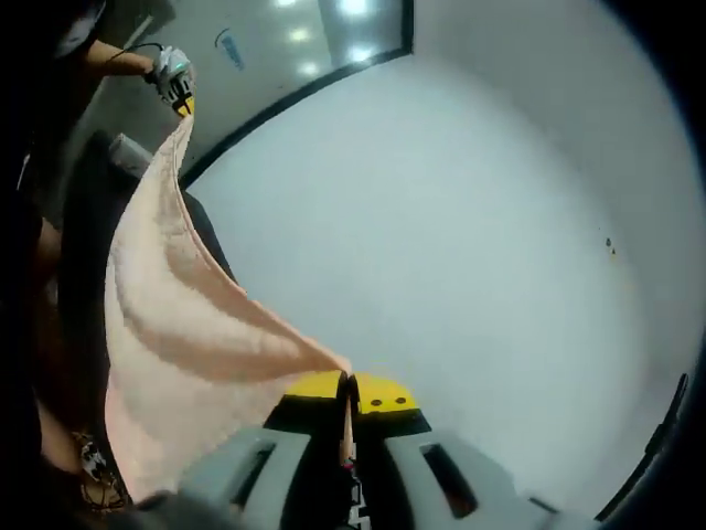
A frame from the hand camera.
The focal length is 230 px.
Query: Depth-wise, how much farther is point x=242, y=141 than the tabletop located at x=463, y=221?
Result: Around 0.218 m
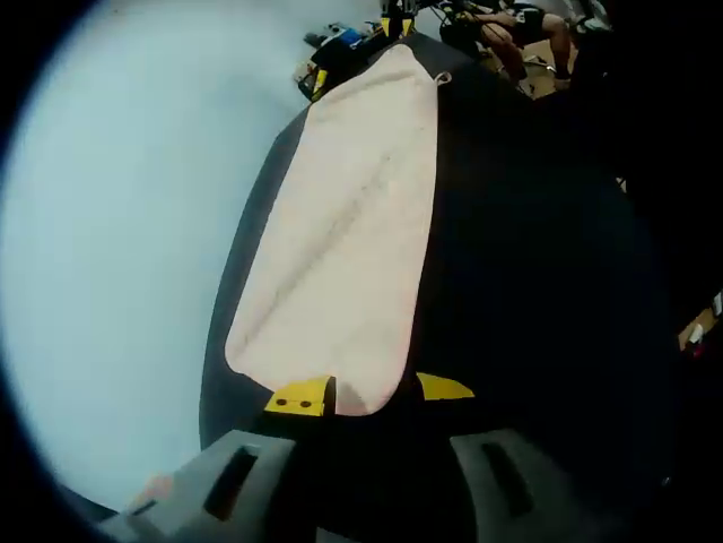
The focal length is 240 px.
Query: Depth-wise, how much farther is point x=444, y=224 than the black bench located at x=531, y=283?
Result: Around 0.050 m
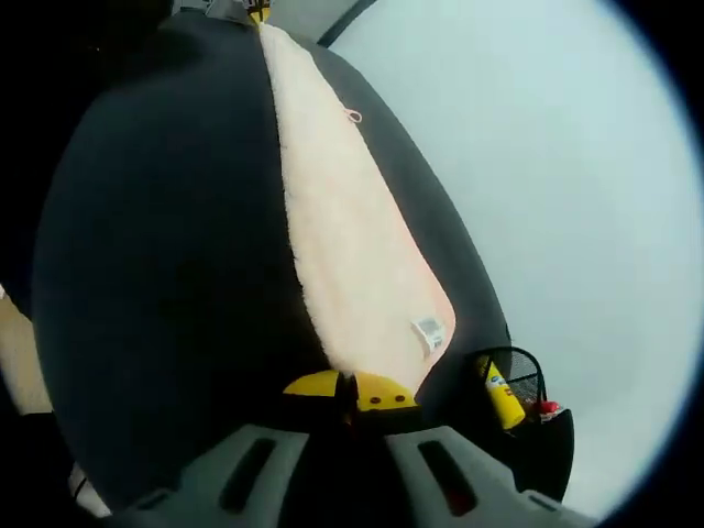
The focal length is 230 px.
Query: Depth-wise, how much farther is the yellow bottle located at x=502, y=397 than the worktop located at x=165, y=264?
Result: Around 0.090 m
